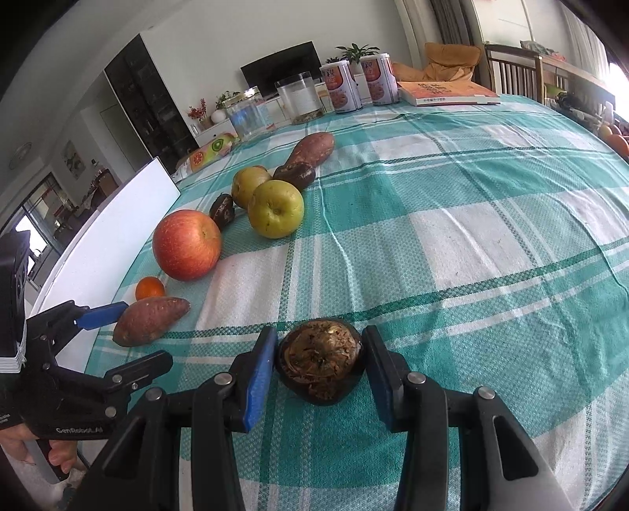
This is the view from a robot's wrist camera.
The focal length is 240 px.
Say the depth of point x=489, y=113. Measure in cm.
Close to 28.3cm.

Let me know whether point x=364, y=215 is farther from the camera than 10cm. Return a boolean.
true

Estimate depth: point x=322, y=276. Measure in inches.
The camera is 6.6in from point x=322, y=276.

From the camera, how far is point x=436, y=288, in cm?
That's 13.2cm.

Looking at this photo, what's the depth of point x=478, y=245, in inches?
It's roughly 5.5in from the lens.

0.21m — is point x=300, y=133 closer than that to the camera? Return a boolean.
false

